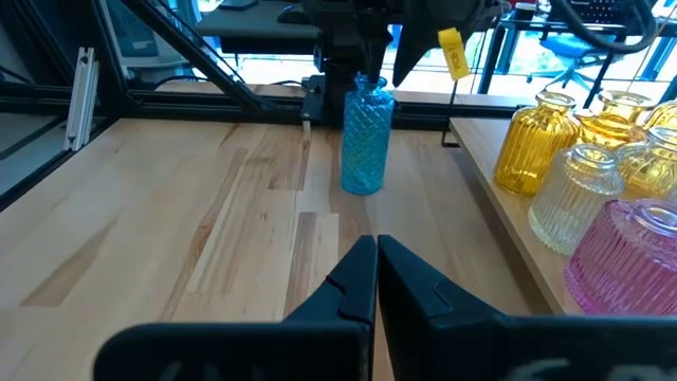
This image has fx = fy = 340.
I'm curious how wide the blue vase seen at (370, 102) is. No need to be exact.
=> Just about 5 centimeters.
